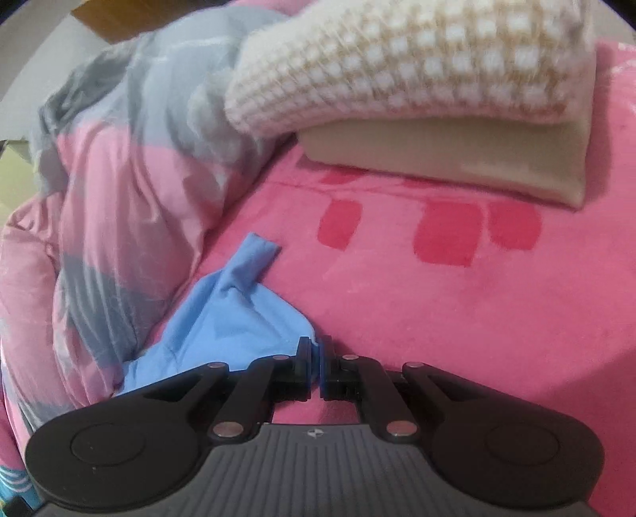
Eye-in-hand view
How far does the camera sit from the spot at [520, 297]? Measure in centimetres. 10.8 cm.
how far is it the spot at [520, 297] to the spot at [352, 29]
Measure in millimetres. 150 mm.
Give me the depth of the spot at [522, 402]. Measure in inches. 2.4 in.
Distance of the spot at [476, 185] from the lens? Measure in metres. 0.156 m.
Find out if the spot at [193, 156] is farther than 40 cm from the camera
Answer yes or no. No.
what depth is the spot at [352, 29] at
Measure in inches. 4.5 in.
